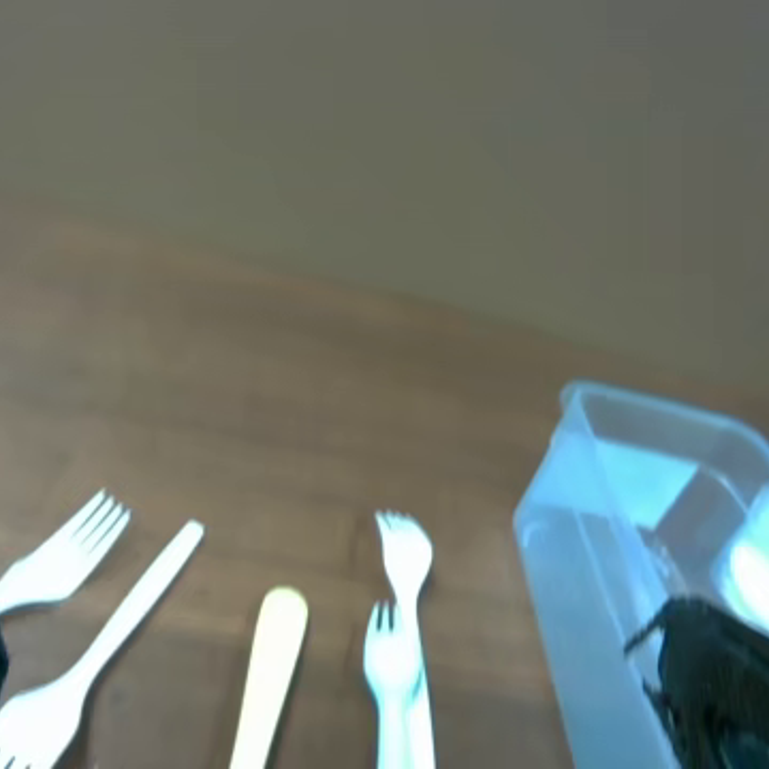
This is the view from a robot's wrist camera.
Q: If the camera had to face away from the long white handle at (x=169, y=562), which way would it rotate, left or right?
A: right
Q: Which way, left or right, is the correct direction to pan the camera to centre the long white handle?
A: left
